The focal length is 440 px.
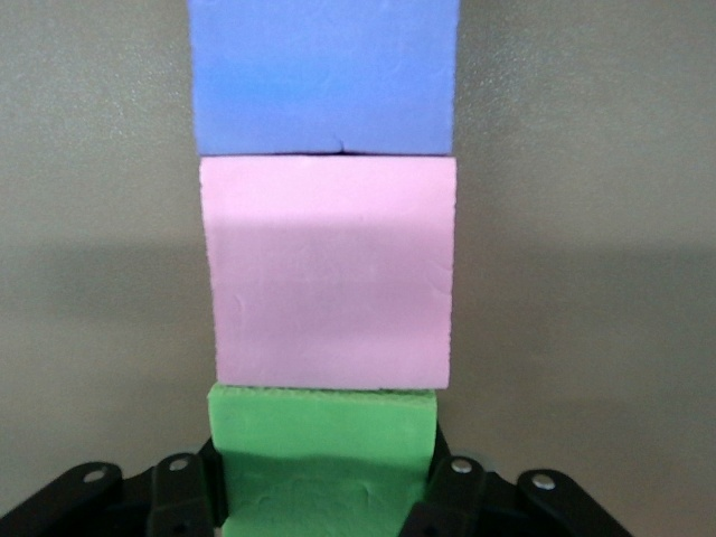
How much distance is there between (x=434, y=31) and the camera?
0.10 meters

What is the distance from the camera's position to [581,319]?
165 millimetres

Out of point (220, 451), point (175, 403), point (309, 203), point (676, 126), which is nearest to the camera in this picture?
point (309, 203)

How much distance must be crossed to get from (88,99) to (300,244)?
0.11 meters

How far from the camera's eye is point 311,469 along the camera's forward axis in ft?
0.37

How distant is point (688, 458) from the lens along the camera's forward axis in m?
0.18

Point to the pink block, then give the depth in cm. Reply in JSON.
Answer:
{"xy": [329, 270], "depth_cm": 10.3}

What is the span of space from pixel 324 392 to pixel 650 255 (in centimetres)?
13.2

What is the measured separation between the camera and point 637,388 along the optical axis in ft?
0.56

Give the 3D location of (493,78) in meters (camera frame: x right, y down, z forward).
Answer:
(0.046, -0.067, 0.148)

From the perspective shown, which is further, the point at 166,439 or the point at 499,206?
the point at 166,439

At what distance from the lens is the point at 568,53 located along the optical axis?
0.15 m

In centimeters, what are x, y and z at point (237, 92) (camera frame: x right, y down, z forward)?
(-2.7, -4.0, 9.6)

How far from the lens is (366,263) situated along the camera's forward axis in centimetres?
10.2

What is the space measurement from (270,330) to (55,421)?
139 mm

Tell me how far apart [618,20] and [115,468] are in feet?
0.67

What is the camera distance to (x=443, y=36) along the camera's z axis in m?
0.10

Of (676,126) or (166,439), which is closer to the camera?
(676,126)

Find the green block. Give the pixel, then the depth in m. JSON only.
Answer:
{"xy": [322, 464], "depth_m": 0.113}
